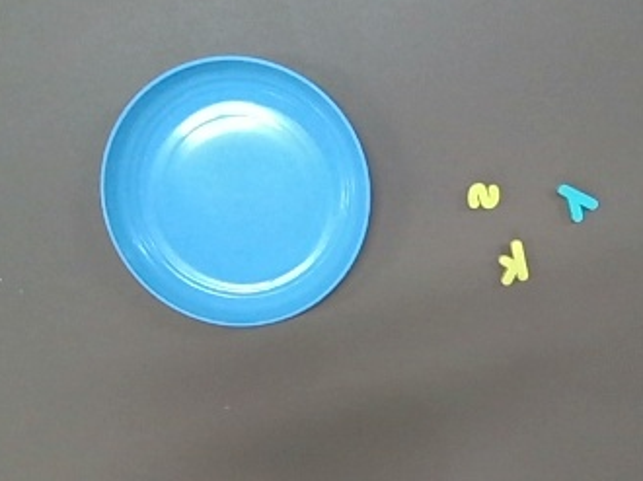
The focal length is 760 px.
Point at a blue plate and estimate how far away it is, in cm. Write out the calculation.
Location: (236, 193)
Endpoints: (235, 57), (235, 326)
Span in pixels = 326 - 57 = 269 px
True span ≈ 19.7 cm
Depth = focal length × true span / span in pixels = 760 × 19.7 / 269 = 55.7 cm
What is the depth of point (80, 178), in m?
0.571
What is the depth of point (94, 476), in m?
0.634
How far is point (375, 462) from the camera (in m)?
0.647
